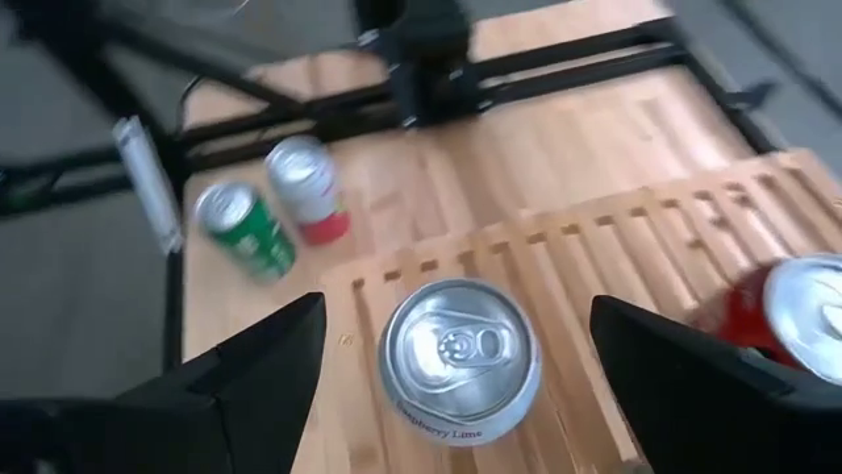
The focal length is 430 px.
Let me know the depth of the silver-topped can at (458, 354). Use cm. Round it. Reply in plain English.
The estimated depth of the silver-topped can at (458, 354) from the camera is 16 cm.

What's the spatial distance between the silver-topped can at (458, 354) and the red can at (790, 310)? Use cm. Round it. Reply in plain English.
Measured in 3D, the distance from the silver-topped can at (458, 354) to the red can at (790, 310) is 13 cm.

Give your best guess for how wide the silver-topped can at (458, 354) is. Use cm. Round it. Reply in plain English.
Side to side, the width of the silver-topped can at (458, 354) is about 6 cm.

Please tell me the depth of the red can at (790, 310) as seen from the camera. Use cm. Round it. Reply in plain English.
The distance from the camera to the red can at (790, 310) is 16 cm.

